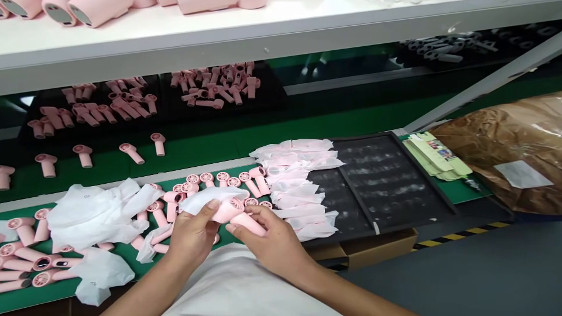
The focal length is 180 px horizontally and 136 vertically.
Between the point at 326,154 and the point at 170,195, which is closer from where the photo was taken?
the point at 170,195

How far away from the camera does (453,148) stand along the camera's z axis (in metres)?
0.816

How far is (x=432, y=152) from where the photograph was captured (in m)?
0.769

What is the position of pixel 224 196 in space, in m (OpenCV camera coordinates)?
(-0.088, 0.080, 0.276)

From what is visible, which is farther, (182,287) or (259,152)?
(259,152)

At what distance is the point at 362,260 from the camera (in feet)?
3.222

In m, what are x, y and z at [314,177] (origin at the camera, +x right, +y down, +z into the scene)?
(0.112, 0.090, 0.683)

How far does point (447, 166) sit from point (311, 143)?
0.466m

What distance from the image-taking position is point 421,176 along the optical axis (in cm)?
76.7

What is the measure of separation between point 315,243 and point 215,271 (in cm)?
36.1

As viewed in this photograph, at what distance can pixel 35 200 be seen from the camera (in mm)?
488

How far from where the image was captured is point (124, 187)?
0.498 metres

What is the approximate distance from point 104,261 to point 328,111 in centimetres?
104.9

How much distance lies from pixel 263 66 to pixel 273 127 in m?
0.478

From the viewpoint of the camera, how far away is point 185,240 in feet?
0.767

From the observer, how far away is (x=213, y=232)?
29.7 centimetres

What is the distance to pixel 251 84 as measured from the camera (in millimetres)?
797

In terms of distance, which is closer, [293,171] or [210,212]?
[210,212]

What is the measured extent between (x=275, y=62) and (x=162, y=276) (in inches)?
45.45

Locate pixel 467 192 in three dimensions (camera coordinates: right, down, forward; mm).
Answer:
(643, 164, 780)

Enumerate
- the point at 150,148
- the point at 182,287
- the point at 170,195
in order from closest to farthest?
the point at 182,287
the point at 170,195
the point at 150,148

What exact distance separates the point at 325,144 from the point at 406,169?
0.318 m

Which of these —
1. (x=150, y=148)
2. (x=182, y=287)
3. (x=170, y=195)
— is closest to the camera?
(x=182, y=287)
